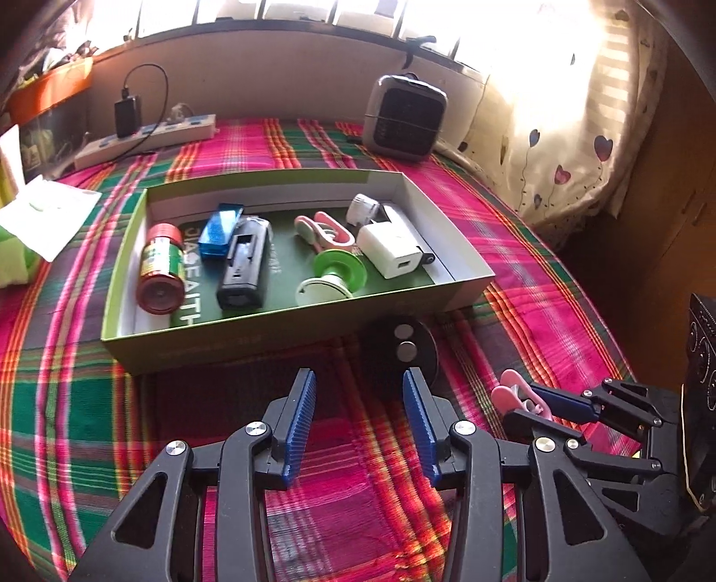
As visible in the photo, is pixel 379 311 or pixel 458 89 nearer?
pixel 379 311

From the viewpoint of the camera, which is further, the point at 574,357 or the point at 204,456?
the point at 574,357

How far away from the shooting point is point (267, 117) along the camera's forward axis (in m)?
0.448

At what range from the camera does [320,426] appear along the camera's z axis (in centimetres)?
12.6

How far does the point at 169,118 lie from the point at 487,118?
646 mm

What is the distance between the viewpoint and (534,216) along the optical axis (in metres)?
0.495

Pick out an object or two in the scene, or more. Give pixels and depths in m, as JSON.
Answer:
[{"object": "black disc", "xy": [400, 345], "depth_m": 0.137}]

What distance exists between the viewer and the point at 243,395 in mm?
125

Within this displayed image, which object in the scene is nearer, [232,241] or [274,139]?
[232,241]

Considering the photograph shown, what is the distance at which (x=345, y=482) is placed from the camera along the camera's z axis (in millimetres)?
110

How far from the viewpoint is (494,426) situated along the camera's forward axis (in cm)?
14.5

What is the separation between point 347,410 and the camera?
0.134 metres

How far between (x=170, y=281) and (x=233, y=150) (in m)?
0.271

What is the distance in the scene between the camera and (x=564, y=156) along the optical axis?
16.95 inches

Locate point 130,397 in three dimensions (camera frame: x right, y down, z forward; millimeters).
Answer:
(-120, 49, 103)

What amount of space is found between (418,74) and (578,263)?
789 millimetres

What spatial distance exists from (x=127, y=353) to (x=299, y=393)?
87mm

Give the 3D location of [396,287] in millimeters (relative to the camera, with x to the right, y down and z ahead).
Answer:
(28, -12, 197)
